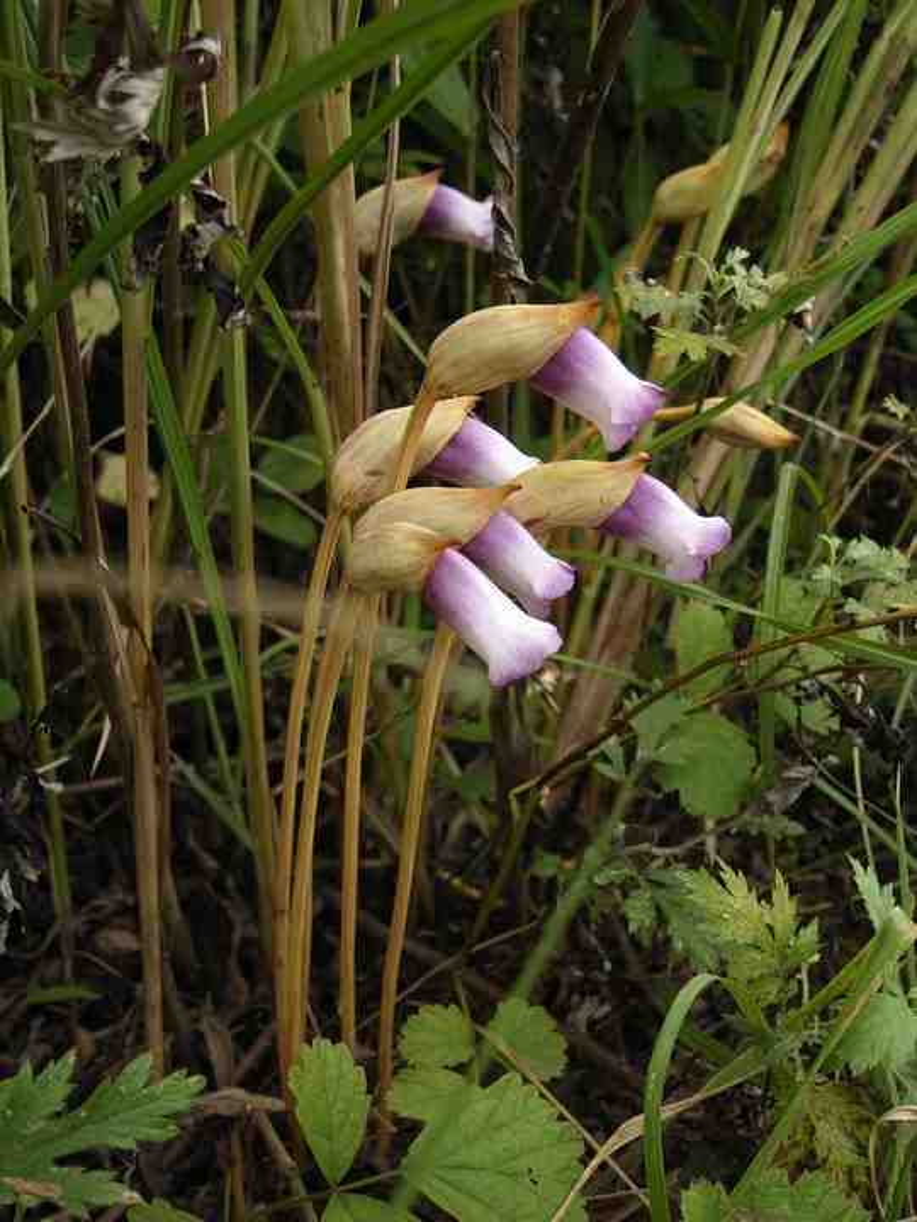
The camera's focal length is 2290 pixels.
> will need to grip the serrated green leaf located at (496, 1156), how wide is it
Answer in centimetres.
Somewhere near 4.3 centimeters.
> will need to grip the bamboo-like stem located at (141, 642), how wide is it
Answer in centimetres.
Somewhere near 0.6 centimeters.
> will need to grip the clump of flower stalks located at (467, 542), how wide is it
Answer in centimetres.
Somewhere near 9.4 centimeters.
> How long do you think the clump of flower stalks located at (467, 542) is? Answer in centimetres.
Best guess, 19.7 centimeters.
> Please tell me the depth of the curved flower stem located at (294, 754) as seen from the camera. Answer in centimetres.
Its depth is about 60.0 centimeters.
